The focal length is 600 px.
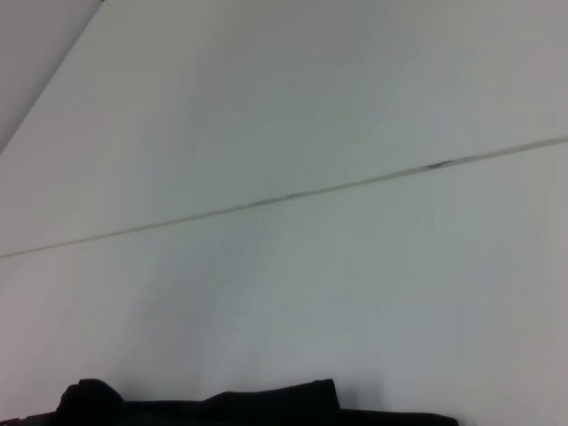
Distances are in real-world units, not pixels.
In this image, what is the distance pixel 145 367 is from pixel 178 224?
0.432 feet

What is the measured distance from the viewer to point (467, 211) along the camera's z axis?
1.109ft

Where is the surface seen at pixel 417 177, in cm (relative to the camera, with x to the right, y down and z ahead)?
(8.4, -2.2, 37.7)

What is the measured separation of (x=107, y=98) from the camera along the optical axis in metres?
0.785

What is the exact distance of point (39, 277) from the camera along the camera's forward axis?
1.918 feet

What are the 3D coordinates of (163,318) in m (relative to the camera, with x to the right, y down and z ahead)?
(-0.087, 0.076, 0.435)

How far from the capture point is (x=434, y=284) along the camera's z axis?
1.049 ft

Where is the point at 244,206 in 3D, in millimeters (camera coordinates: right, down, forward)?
(-31, -5, 465)

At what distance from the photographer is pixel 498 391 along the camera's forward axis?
0.266 metres

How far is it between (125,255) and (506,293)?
33.4cm

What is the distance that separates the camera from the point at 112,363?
436mm

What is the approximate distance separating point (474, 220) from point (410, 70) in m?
0.165

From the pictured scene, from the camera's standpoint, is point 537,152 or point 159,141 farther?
point 159,141

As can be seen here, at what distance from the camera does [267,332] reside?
1.206 feet

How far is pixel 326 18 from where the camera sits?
0.581m

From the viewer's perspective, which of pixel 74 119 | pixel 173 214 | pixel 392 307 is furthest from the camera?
pixel 74 119

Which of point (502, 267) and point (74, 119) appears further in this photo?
point (74, 119)

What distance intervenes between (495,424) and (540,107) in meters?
0.192

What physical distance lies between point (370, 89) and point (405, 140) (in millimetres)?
78

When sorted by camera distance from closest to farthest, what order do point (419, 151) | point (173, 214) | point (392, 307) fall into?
1. point (392, 307)
2. point (419, 151)
3. point (173, 214)

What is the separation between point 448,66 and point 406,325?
0.678ft

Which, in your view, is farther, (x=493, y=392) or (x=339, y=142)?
(x=339, y=142)

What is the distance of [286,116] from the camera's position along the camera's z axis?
51.1 centimetres
